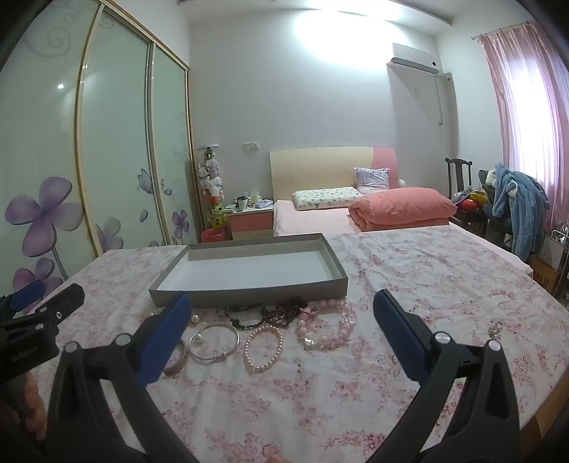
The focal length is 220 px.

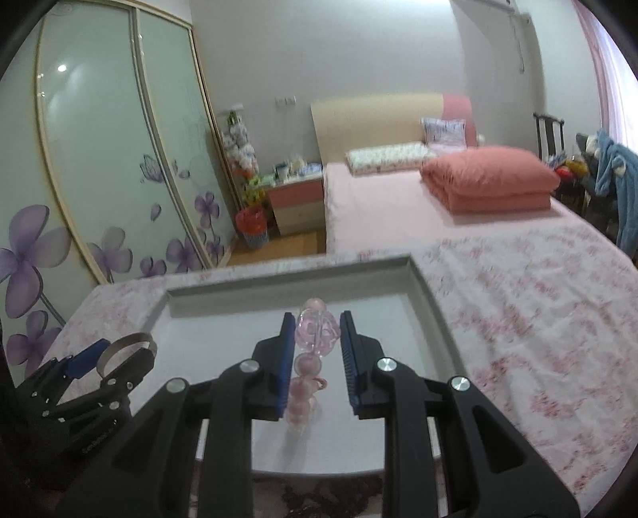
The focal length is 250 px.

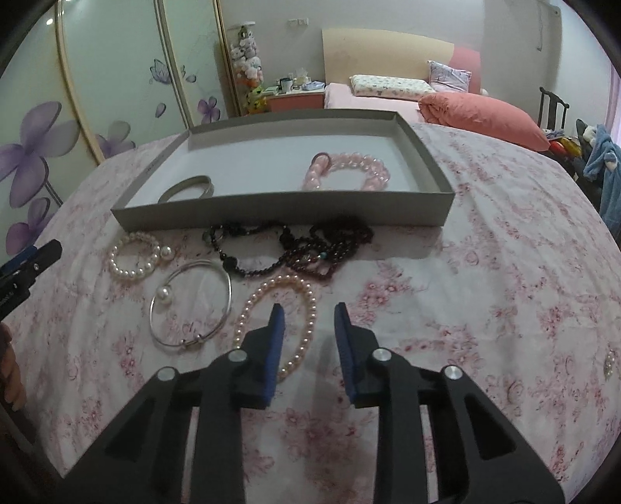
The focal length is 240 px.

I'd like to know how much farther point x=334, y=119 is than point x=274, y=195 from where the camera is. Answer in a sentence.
It's 0.14 m deeper.

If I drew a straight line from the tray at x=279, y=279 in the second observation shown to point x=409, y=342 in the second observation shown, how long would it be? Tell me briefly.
0.16 m or so.

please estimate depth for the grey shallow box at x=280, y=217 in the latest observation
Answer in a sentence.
The grey shallow box at x=280, y=217 in the latest observation sits about 0.18 m away.

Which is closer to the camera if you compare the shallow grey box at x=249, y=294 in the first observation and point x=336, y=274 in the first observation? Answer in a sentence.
The shallow grey box at x=249, y=294 in the first observation is nearer.

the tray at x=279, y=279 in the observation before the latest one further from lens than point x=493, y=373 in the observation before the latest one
Yes.

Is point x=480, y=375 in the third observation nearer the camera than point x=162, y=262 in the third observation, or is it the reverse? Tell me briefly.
Point x=480, y=375 in the third observation, I think.

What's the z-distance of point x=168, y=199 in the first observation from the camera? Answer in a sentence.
I'd say 1.72 m.

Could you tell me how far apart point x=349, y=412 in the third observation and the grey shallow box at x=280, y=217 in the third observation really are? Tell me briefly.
Around 0.14 m, point to point.

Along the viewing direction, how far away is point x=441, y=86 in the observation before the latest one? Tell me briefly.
Roughly 1.60 m.

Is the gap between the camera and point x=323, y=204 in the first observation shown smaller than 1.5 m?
No.

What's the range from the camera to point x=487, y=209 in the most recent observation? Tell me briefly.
Roughly 0.19 m from the viewpoint.

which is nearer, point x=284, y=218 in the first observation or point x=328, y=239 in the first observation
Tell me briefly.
Point x=328, y=239 in the first observation.

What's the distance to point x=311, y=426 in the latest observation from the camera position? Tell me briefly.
About 0.10 m from the camera.

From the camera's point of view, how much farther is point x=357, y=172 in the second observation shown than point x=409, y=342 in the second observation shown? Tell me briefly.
About 1.44 m further away.

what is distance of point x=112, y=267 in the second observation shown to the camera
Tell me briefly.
0.83 m from the camera.

